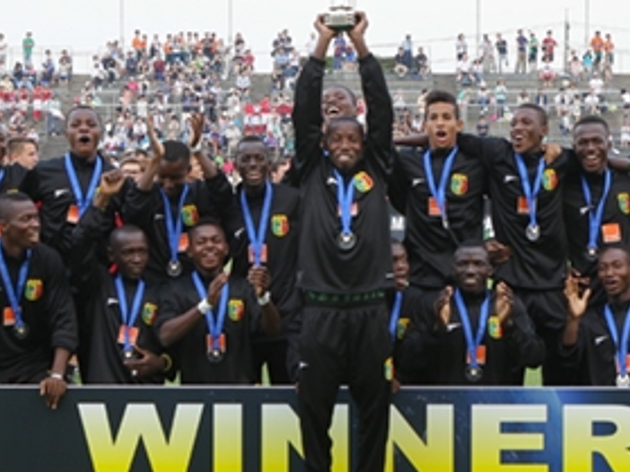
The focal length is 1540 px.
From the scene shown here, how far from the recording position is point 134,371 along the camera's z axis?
925 cm

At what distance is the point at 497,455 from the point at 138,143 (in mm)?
36470

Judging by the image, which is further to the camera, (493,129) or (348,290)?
(493,129)

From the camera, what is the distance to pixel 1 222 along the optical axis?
8.73m

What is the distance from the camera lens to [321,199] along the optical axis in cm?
820

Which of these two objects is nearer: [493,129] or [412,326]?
[412,326]

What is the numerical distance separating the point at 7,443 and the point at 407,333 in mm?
2424

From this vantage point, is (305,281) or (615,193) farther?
(615,193)

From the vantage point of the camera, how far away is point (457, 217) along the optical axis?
9.34 meters

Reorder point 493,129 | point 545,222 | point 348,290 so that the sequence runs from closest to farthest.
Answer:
1. point 348,290
2. point 545,222
3. point 493,129

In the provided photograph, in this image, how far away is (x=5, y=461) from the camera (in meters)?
8.53

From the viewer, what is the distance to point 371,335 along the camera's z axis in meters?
8.06

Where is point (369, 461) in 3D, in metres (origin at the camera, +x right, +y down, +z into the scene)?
(0.29, 1.20, 8.27)

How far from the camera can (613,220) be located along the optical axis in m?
9.61

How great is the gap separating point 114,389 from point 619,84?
43.8 meters

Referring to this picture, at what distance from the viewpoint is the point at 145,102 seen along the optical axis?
47.5 meters

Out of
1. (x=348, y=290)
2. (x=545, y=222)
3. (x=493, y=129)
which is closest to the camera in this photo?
(x=348, y=290)

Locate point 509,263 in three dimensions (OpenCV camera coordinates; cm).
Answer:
(120, 17, 956)

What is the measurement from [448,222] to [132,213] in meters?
1.93

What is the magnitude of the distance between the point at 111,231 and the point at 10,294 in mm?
937

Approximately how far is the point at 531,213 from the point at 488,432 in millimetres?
1606

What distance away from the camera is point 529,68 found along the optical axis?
52363 mm

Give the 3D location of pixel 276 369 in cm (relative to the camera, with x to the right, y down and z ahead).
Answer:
(-25, 87, 1003)
